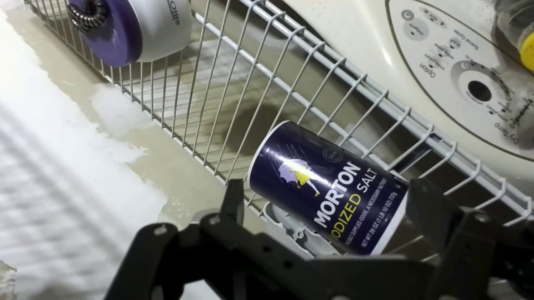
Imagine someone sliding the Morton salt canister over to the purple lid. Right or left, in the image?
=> left
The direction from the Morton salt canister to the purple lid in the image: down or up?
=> up
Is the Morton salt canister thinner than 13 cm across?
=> yes
